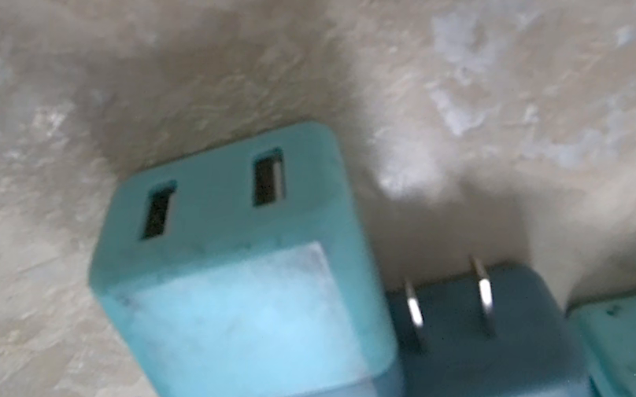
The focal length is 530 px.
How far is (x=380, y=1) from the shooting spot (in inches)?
2.74

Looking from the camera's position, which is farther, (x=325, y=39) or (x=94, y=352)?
(x=94, y=352)

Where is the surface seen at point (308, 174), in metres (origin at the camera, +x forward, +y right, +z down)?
(0.073, -0.002, -0.003)

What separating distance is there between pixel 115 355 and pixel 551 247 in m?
0.09

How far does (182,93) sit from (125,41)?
0.034ft

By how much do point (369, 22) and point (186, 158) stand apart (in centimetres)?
3.4

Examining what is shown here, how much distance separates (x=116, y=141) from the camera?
0.262ft

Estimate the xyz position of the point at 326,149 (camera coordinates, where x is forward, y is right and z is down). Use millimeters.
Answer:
(76, 1, -7)

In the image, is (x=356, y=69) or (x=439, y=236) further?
(x=439, y=236)

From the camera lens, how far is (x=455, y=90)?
7.9 centimetres

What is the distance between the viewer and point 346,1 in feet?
0.23

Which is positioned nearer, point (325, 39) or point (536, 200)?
point (325, 39)

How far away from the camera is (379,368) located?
84mm

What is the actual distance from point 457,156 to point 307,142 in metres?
0.03

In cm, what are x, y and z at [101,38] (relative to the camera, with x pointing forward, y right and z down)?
(6.9, -3.0, -2.1)

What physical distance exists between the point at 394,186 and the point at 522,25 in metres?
0.03

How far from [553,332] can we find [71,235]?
85 millimetres

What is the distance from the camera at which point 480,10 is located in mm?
72

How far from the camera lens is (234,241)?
0.227 feet

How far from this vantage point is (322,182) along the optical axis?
0.07 m

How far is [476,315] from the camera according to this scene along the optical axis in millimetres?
101
